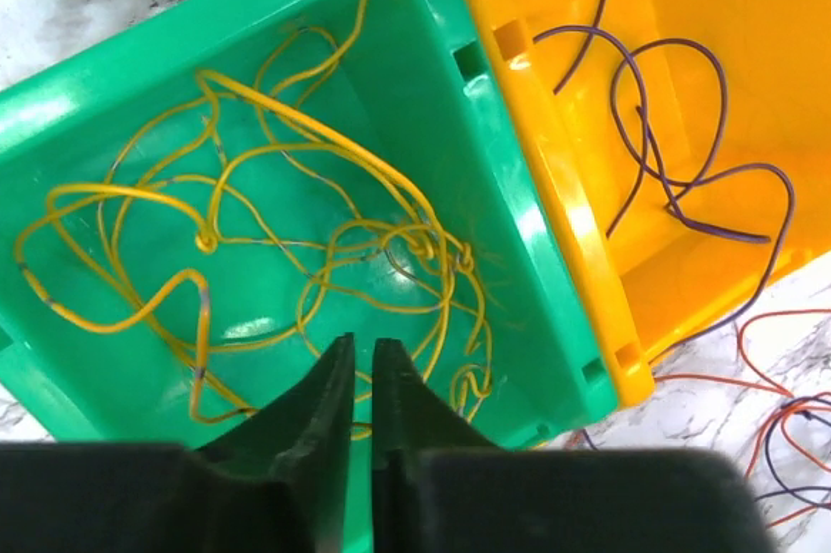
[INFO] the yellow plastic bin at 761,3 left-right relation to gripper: right
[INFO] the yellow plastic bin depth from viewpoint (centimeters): 16.4
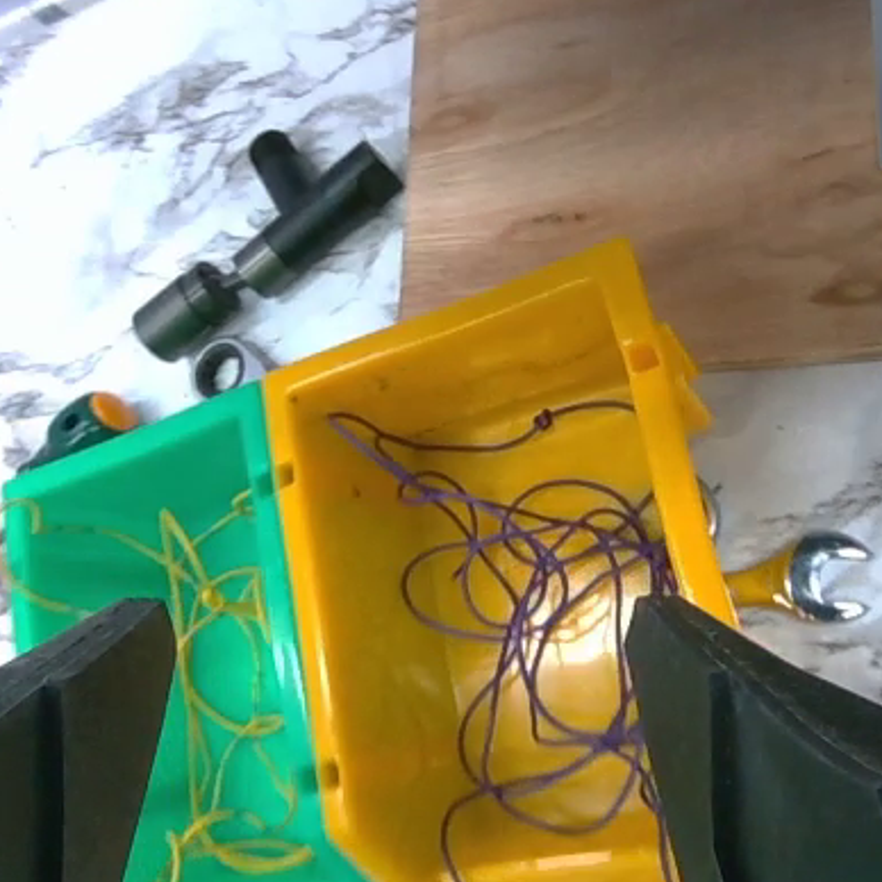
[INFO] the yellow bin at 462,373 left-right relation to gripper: right
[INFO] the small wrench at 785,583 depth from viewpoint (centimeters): 28.7
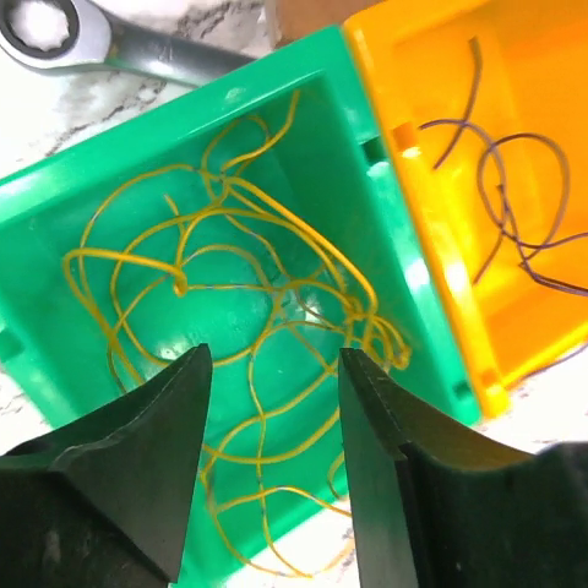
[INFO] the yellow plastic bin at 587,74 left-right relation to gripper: right
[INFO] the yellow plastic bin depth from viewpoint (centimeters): 18.8
